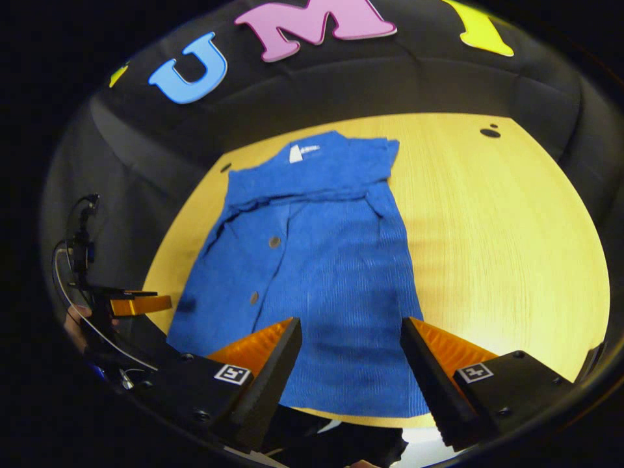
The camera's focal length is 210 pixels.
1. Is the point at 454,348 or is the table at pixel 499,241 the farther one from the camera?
The table at pixel 499,241
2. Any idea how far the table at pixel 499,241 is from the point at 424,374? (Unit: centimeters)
Around 23.9 centimetres
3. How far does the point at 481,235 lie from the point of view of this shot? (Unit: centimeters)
Around 21.2 centimetres
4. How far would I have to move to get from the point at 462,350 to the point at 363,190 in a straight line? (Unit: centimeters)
Around 30.5 centimetres
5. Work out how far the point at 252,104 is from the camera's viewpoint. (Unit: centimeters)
Around 55.0 centimetres
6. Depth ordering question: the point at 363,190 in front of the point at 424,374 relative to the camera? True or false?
False
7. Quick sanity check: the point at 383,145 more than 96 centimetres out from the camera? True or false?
False
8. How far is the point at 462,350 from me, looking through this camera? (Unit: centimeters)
Around 7.4 centimetres
